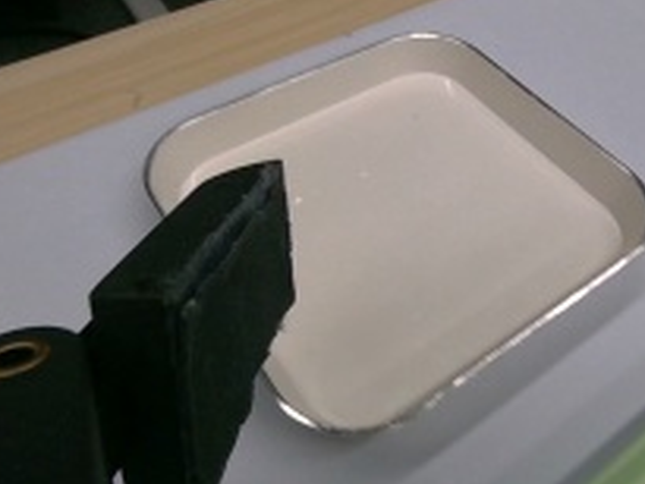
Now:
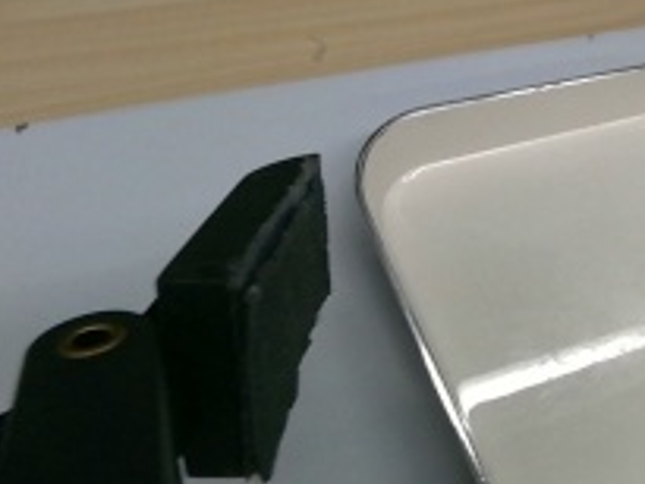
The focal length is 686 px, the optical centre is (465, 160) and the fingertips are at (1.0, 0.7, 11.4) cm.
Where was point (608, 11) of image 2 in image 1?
[379, 9]
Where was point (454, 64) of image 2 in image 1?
[234, 81]
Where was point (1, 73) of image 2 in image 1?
out of view
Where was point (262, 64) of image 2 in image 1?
[90, 119]
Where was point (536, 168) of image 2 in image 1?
[300, 141]
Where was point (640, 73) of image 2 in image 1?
[370, 52]
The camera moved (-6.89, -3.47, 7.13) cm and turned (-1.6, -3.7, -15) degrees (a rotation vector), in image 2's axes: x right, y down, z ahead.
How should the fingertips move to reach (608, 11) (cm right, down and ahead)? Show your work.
Same point in image 1: (379, 9)
Lens distortion: small
Without the rotation = (379, 9) rotated by (1.6, 3.7, 15) degrees = (467, -22)
Disparity in x = 467 - 608 = -141 px
Pixels from centre = 467 - 465 = 2 px
Depth = (focal length × move right - pixels from centre × move ahead) / disparity = (686 × (-6.89) - 2 × 7.13) / (-141) = (-4726.54 - 14.26) / (-141) = -4740.8 / (-141) = 33.6 cm
Right of the camera = (x - centre x) × depth / focal length = (608 - 465) × 33.6 / 686 = 7.0 cm
Down from the camera = (y - centre y) × depth / focal length = (11 - 160) × 33.6 / 686 = -7.3 cm
Offset = (right, down, depth) - fingertips = (7.0, -7.3, 33.6) - (1.0, 0.7, 11.4) = (6.0, -8.0, 22.2) cm
Would the fingertips close on that exact spot? no
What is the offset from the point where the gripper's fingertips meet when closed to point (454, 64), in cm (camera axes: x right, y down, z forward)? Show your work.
Same point in image 1: (234, 81)
Lens distortion: small
Without the rotation = (234, 81) rotated by (1.6, 3.7, 15) degrees = (311, 13)
Disparity in x = 311 - 454 = -143 px
Pixels from centre = 311 - 465 = -154 px
Depth = (focal length × move right - pixels from centre × move ahead) / disparity = (686 × (-6.89) - (-154) × 7.13) / (-143) = (-4726.54 - (-1098.02)) / (-143) = -3628.52 / (-143) = 25.4 cm
Right of the camera = (x - centre x) × depth / focal length = (454 - 465) × 25.4 / 686 = -0.4 cm
Down from the camera = (y - centre y) × depth / focal length = (64 - 160) × 25.4 / 686 = -3.6 cm
Offset = (right, down, depth) - fingertips = (-0.4, -3.6, 25.4) - (1.0, 0.7, 11.4) = (-1.4, -4.3, 14.0) cm
Would the fingertips close on that exact spot? no
